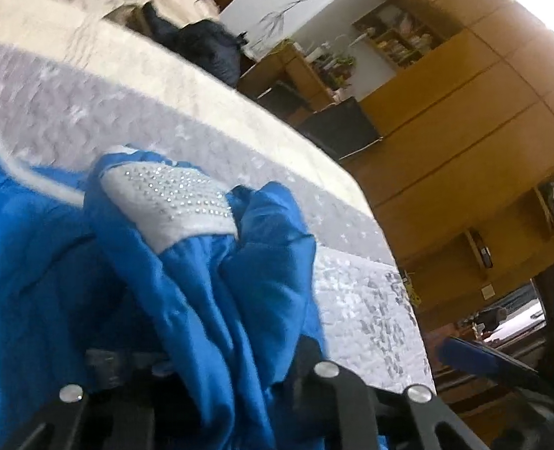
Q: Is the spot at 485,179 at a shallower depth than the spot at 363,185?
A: Yes.
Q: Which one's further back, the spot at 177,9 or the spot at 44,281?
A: That's the spot at 177,9.
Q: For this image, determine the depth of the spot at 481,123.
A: I'd say 4.5 ft.
